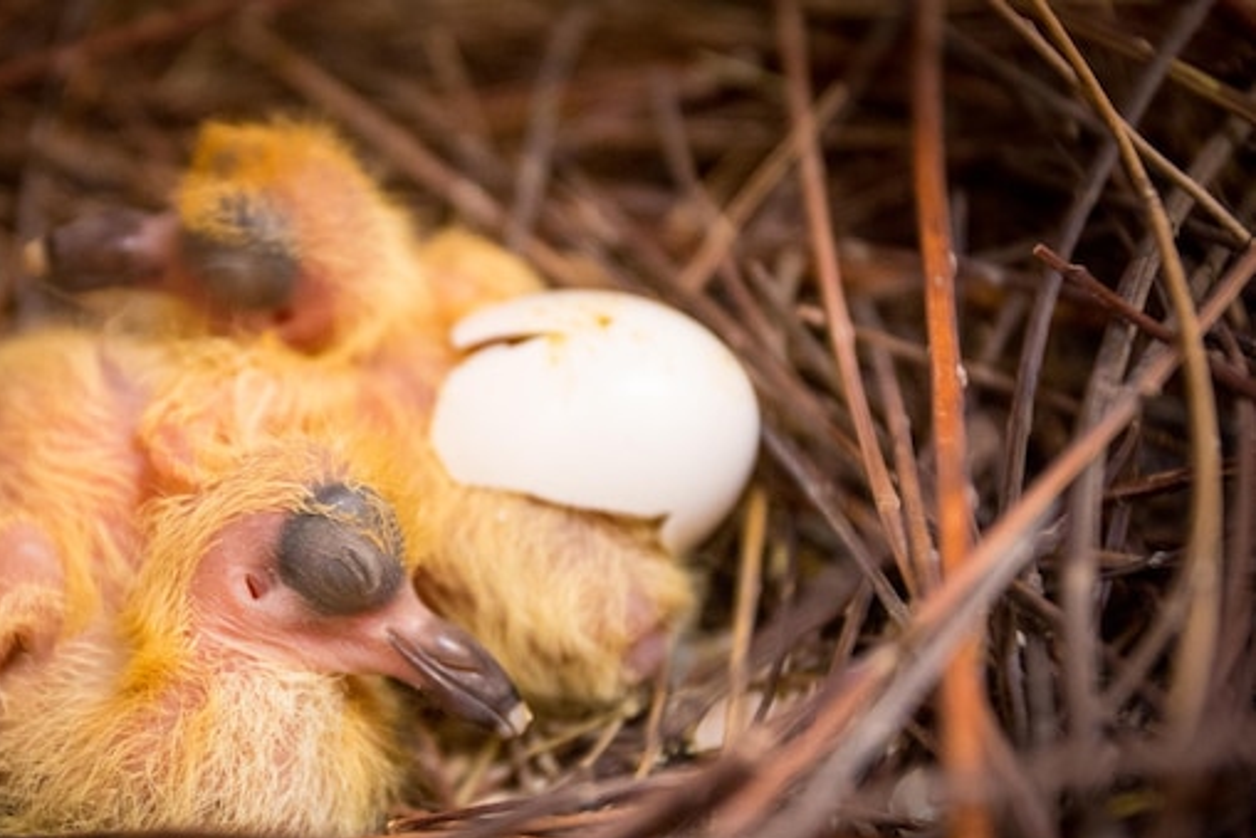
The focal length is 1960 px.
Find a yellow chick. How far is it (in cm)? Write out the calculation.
Pixel: (384, 369)
Edges: (186, 171), (646, 676)
Size in pixels = sqrt((646 - 186)^2 + (676 - 171)^2) = 683 px
Actual size ≈ 6.8 cm
Distance = focal length * actual size / size in pixels = 1960 * 6.8 / 683 = 19.5 cm
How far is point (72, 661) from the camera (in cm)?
18.0
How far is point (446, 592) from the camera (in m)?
0.19
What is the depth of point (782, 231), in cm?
22.1
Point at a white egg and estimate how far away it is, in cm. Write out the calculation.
Pixel: (599, 409)
Edges: (453, 372), (755, 448)
Size in pixels = sqrt((755 - 453)^2 + (448 - 372)^2) = 311 px
Actual size ≈ 2.9 cm
Distance = focal length * actual size / size in pixels = 1960 * 2.9 / 311 = 18.3 cm
